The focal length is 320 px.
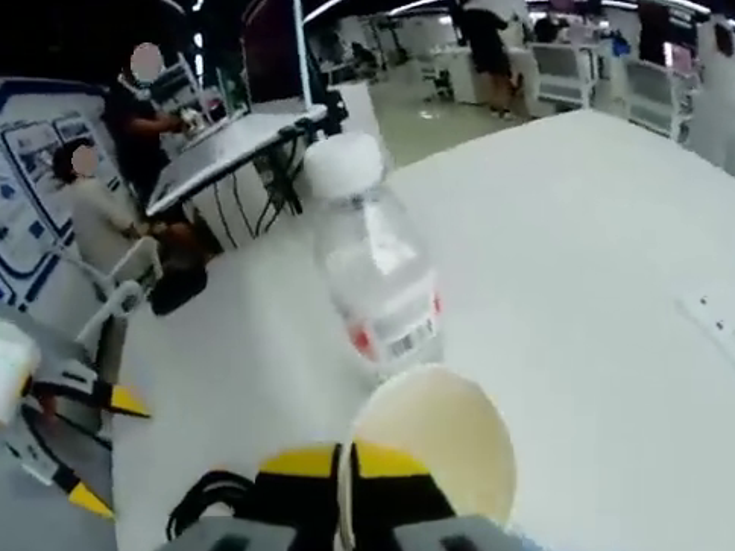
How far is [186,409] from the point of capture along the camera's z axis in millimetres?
252

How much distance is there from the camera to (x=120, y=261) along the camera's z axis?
121.0cm

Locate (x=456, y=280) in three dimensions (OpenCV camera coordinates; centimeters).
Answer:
(8.5, 0.4, 29.9)

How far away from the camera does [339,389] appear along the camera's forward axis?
0.239 m

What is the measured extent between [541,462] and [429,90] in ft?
15.661

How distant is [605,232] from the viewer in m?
0.295

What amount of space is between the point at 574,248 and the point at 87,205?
165.0 centimetres

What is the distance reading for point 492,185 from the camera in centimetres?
41.6

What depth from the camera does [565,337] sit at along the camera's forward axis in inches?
8.67

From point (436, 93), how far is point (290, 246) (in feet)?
14.611

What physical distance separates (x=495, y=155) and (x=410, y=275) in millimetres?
455

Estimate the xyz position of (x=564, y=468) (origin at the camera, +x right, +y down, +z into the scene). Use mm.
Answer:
(130, 118, 148)

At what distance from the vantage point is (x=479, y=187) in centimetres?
42.1

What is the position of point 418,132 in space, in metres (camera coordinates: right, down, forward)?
(0.543, -1.481, 3.057)

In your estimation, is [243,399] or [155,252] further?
[155,252]

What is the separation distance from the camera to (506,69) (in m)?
2.568

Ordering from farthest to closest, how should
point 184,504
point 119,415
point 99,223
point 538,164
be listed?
point 99,223 > point 538,164 > point 119,415 > point 184,504

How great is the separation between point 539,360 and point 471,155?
15.97 inches

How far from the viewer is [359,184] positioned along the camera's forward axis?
12.3 centimetres

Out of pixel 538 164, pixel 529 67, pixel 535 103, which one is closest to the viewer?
pixel 538 164

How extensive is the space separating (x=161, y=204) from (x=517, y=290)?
15.64 inches

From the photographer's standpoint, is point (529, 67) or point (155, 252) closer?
point (155, 252)

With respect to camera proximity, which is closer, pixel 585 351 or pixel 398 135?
pixel 585 351
